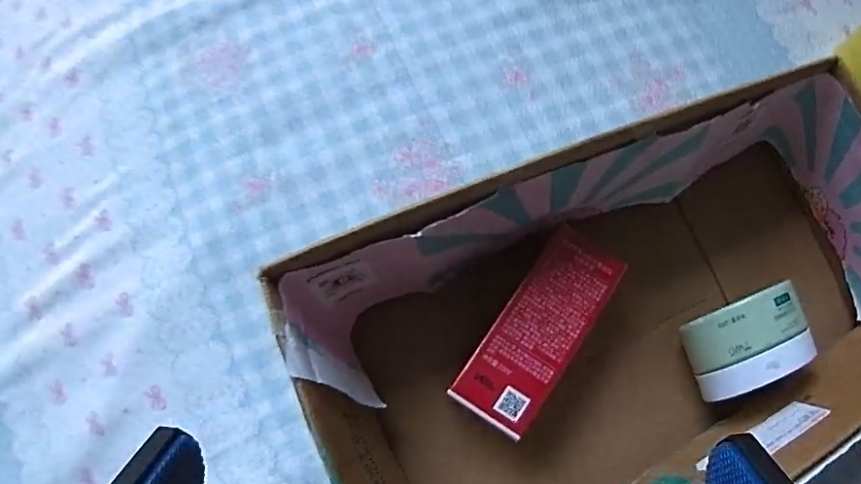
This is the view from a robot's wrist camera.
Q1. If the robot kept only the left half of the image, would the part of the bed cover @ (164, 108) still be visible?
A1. yes

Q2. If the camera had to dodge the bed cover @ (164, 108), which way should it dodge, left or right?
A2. right

